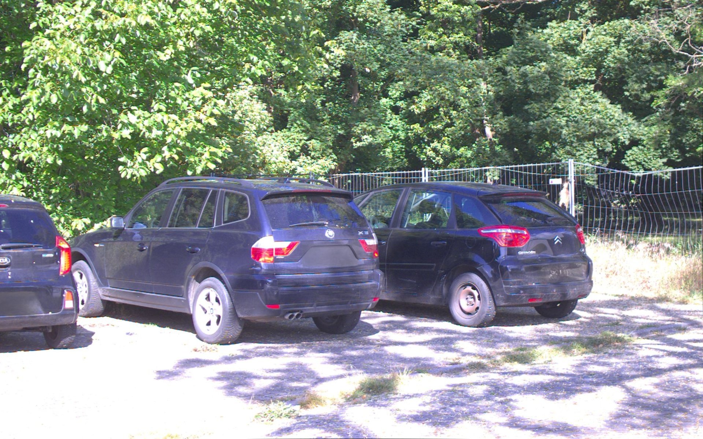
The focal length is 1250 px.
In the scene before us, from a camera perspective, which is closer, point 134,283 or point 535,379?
point 535,379

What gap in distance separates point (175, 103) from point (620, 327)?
8757 millimetres

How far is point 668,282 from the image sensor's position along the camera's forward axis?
63.1 feet

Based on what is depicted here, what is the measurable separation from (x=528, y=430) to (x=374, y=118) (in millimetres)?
30039

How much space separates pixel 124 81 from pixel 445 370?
9347mm

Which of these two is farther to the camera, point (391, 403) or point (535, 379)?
point (535, 379)

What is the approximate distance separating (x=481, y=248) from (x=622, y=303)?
4.13 m

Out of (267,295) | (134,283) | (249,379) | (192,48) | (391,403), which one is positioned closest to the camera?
(391,403)

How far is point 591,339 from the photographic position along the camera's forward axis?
13.7m

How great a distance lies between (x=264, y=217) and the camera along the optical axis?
12358 mm

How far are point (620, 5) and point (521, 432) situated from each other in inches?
1424

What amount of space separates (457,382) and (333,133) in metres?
26.0

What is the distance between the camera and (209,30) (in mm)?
19824

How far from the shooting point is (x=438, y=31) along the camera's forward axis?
129ft

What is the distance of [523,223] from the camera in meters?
14.3

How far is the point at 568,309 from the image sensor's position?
601 inches

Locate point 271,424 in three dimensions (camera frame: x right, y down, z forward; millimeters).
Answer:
(-537, 1447, 8717)

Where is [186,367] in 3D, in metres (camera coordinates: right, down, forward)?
(-1.47, 1.37, 11.35)

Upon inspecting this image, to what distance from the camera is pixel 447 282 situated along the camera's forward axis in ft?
48.1

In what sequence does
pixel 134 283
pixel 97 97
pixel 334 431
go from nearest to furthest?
pixel 334 431
pixel 134 283
pixel 97 97

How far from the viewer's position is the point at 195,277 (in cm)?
1282

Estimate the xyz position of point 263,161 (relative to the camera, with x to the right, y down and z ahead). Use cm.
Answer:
(-214, -133, 3125)
